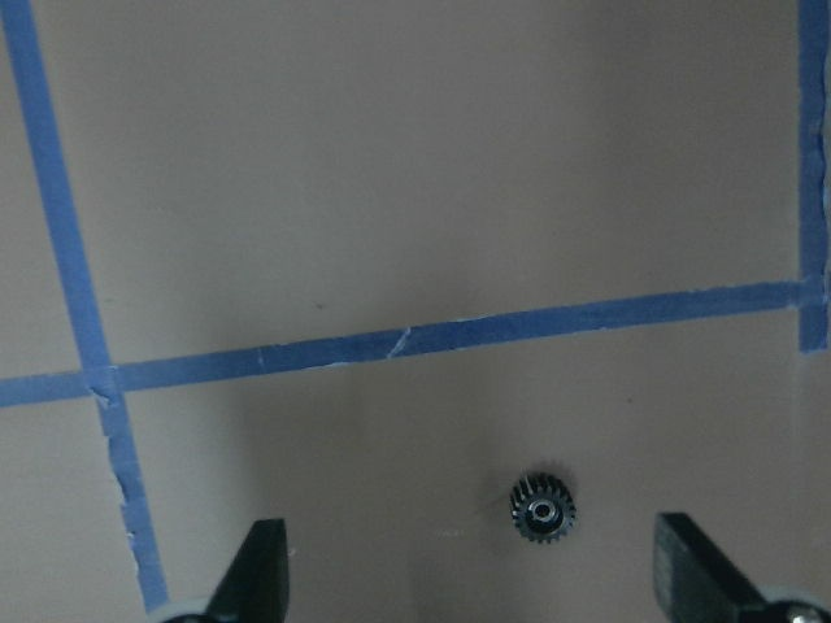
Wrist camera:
the gear seen at (543, 512) distance (gripper tips) (cm) ... 6.0
